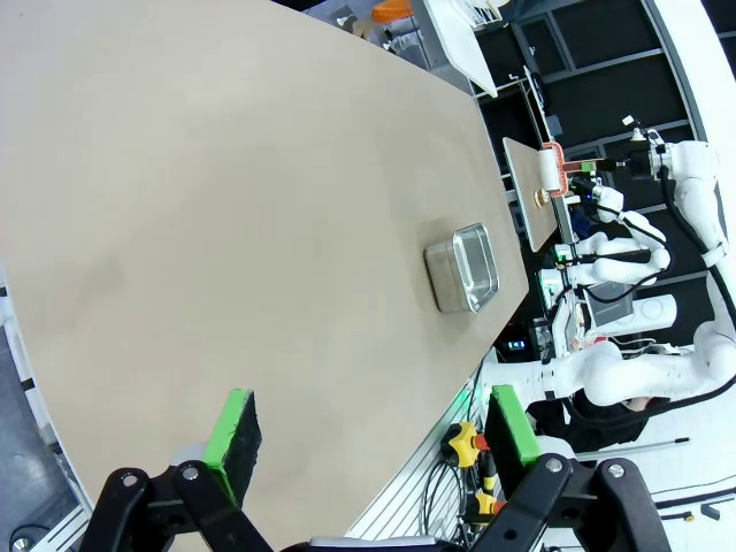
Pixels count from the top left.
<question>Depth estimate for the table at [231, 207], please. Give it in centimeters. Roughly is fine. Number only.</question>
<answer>34</answer>
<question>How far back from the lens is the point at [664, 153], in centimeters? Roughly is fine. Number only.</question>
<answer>74</answer>
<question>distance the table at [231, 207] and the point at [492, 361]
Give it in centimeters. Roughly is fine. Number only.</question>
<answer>102</answer>
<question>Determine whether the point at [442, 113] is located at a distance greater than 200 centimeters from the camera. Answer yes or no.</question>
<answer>No.</answer>
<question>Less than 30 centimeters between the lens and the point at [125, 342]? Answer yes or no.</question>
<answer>Yes.</answer>
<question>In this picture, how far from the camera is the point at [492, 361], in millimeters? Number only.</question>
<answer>1181</answer>
